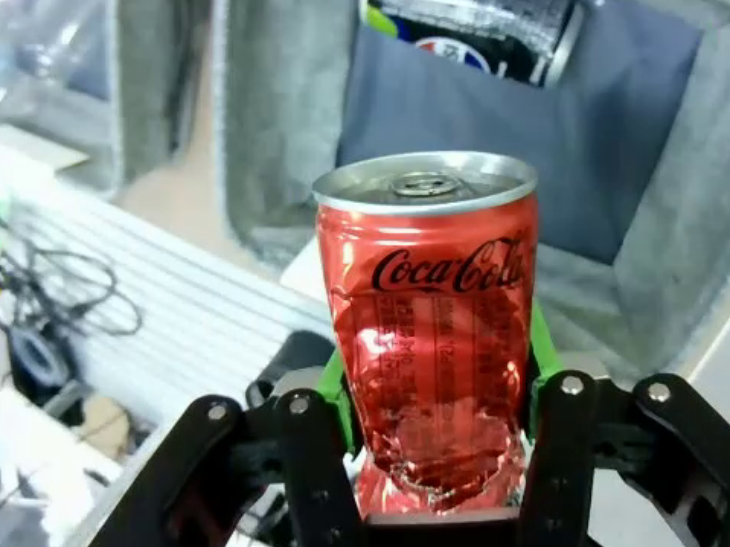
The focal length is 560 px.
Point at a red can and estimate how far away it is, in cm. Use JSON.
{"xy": [425, 232], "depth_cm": 10.4}
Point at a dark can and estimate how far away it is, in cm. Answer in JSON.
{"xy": [483, 15], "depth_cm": 28.4}
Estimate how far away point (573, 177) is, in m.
0.342
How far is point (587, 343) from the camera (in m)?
0.324
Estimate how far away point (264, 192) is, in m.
0.361
